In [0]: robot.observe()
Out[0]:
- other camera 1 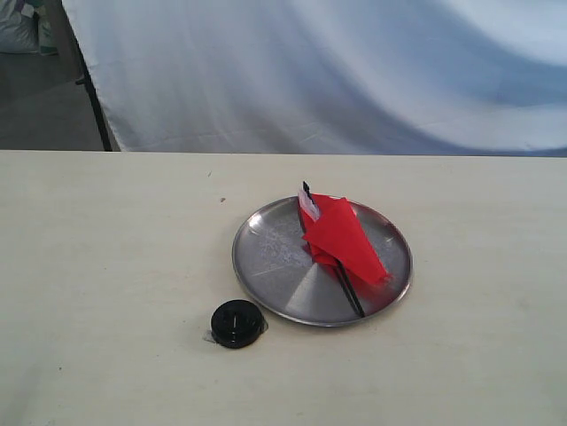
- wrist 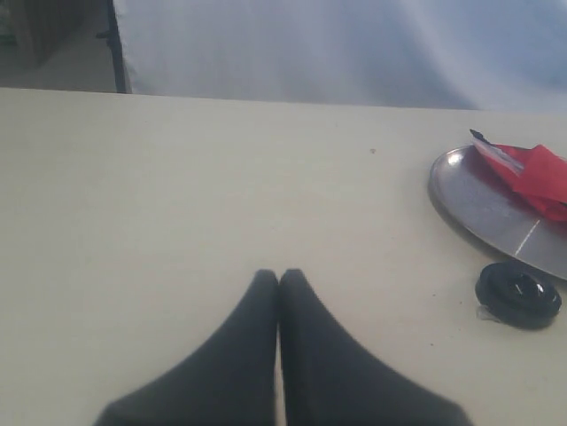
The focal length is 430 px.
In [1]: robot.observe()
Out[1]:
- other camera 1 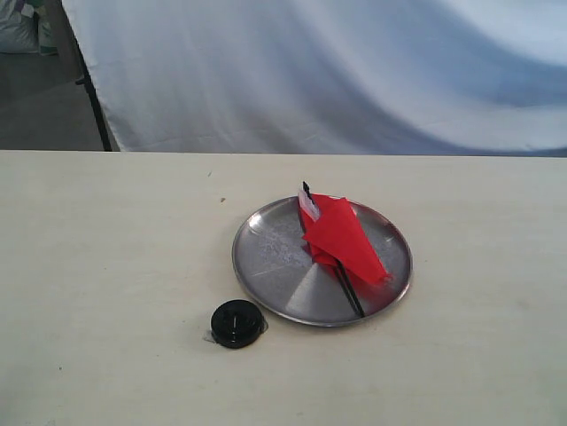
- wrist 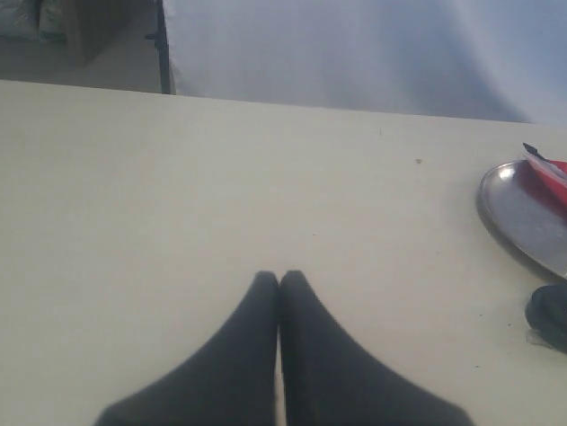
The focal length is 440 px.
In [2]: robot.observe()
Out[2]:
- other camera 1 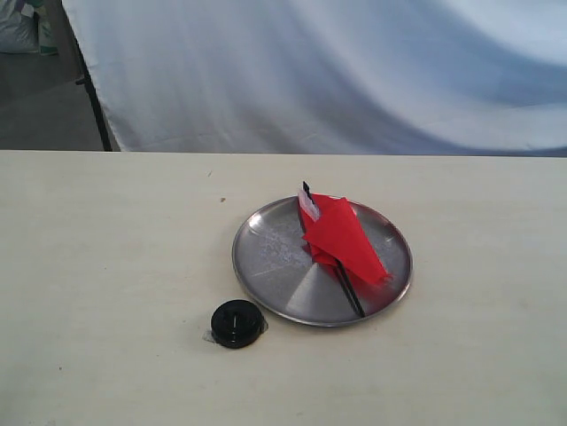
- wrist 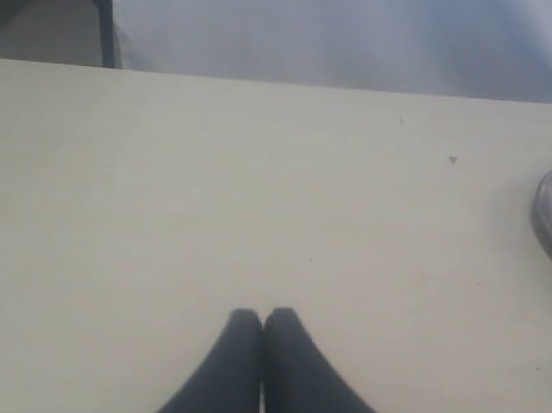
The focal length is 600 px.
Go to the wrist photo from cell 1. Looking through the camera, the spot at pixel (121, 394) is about 0.270 m away.
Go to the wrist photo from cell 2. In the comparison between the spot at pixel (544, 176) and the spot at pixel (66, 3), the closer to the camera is the spot at pixel (544, 176).
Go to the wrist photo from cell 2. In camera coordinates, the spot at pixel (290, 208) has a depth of 0.455 m.
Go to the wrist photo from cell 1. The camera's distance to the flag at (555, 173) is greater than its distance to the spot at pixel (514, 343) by 0.171 m.
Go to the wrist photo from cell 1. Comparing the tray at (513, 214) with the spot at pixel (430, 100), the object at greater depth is the spot at pixel (430, 100).
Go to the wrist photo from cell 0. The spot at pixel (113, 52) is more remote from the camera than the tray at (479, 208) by 0.404 m.
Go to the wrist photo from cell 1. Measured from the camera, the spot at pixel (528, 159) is 0.530 m away.
